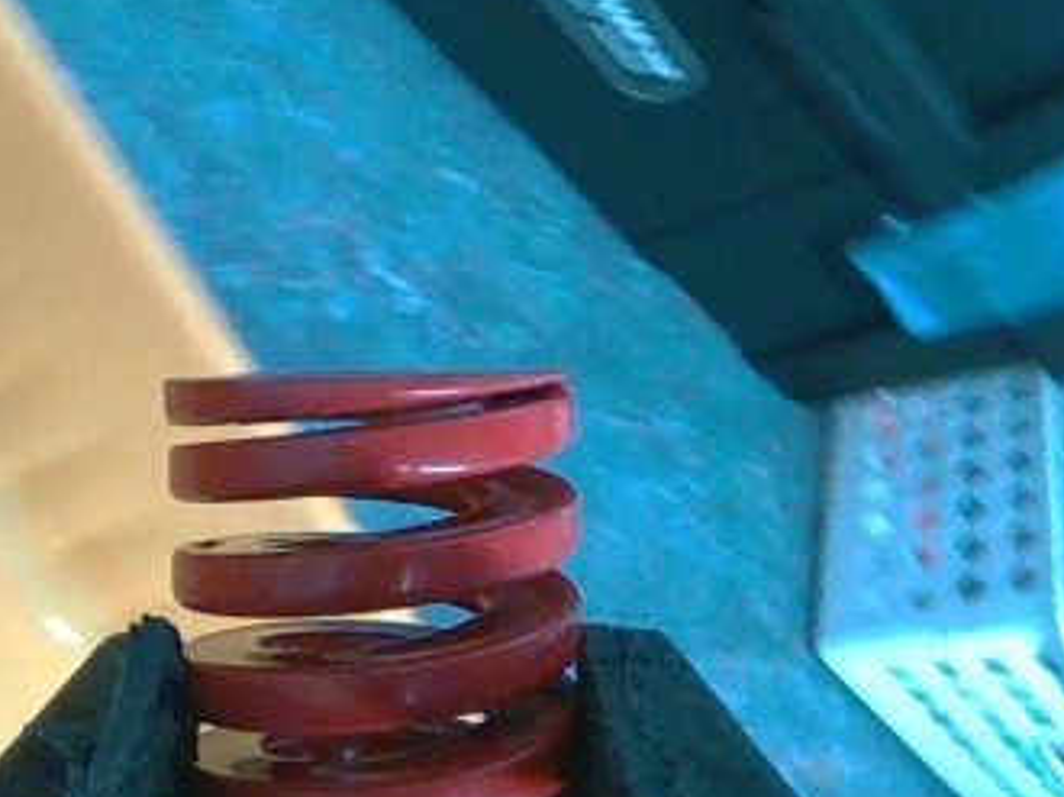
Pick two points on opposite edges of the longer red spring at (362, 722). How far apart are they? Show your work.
True size ~ 2.5 cm
Edges: (210, 724), (571, 721)
Size in pixels = sqrt((571 - 210)**2 + (724 - 721)**2) = 361 px
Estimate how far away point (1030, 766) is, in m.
0.421
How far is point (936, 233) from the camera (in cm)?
36.4
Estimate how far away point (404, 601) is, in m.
0.085
